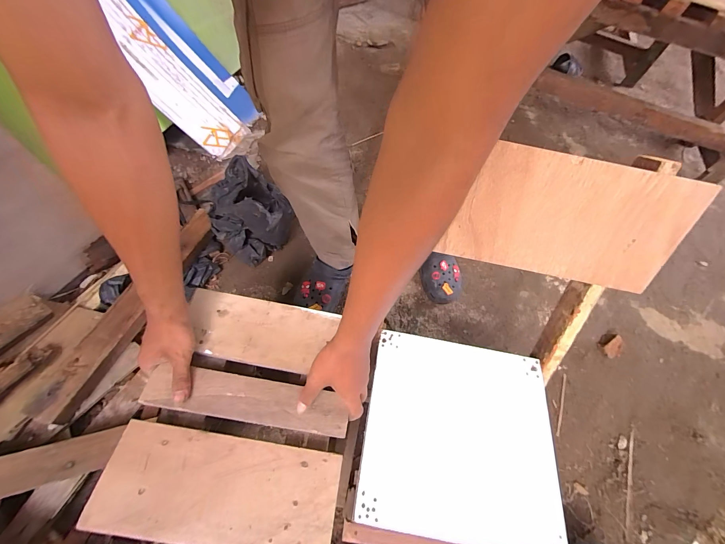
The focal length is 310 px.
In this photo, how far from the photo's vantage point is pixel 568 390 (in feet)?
2.438

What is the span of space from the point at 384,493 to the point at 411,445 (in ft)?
0.249

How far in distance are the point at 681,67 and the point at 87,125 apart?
8.996 feet

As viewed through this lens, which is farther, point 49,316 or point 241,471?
point 49,316

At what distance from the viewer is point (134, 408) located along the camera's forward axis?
610mm

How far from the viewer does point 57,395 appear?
56.4 cm

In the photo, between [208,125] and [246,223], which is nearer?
[246,223]

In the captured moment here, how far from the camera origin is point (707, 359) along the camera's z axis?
818mm

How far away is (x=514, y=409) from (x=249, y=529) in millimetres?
422

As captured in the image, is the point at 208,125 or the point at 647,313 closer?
the point at 647,313

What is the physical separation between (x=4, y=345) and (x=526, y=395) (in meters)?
0.955

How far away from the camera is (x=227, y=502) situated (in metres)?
0.367

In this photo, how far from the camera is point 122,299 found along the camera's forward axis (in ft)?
2.187

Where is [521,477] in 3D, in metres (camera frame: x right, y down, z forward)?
(0.241, 0.311, 0.468)

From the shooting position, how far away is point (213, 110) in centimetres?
101.2

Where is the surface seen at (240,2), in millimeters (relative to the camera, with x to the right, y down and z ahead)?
(-138, -305, 350)

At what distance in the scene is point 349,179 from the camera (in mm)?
585

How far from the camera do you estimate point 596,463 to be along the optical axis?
0.688 metres

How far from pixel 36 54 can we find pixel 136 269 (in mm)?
207

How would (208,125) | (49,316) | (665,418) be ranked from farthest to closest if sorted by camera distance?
(208,125) > (665,418) > (49,316)

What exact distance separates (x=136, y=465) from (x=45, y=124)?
14.64 inches

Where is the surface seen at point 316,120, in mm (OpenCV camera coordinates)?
(-67, -220, 449)

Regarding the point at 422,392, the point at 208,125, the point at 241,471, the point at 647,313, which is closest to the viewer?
the point at 241,471
